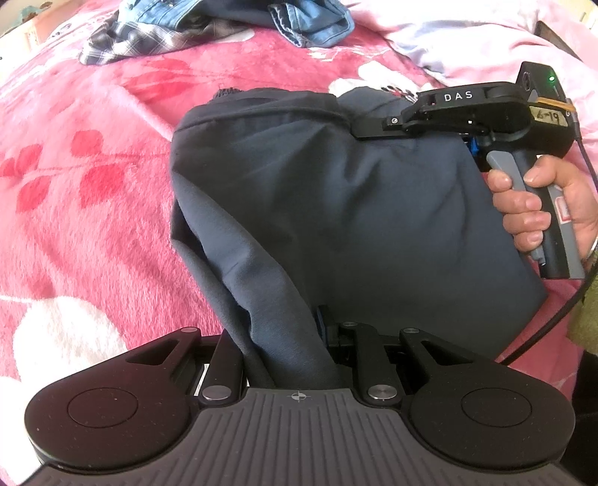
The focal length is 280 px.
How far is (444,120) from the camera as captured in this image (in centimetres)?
15.6

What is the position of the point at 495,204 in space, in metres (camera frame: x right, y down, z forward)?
(0.147, -0.032, 0.173)

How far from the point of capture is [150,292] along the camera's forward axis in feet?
0.494

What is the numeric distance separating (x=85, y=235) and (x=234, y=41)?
333 millimetres

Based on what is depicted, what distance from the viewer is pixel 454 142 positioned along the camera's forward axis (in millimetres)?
180

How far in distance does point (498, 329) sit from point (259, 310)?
16.8cm

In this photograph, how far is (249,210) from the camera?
0.147 meters

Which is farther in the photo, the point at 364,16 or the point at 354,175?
the point at 364,16

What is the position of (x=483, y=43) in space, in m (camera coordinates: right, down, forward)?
(0.253, -0.281, 0.244)

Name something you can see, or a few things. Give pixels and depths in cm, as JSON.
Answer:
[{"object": "plaid shirt", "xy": [123, 40], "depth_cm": 25.9}, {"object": "dark grey garment", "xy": [336, 209], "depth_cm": 16.7}, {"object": "pink fleece blanket", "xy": [75, 179], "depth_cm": 17.8}]

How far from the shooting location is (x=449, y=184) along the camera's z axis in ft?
0.585

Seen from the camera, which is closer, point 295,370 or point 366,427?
point 366,427

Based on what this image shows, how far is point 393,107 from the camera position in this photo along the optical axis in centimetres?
20.2

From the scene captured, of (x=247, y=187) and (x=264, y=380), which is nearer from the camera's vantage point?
(x=264, y=380)

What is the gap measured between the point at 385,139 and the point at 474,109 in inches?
2.73

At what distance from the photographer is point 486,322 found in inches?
6.17

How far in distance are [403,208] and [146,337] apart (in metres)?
0.179

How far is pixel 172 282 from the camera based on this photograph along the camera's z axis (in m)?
0.156
